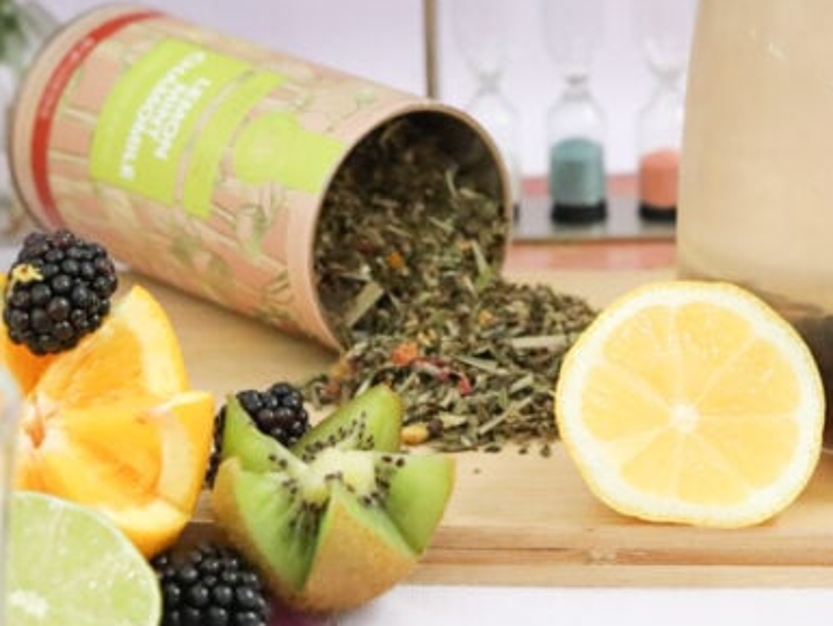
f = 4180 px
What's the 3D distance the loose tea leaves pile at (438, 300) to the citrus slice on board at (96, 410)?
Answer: about 5.6 in
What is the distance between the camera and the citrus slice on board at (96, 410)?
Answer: about 39.3 in
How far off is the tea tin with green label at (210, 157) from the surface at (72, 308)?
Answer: about 5.0 in
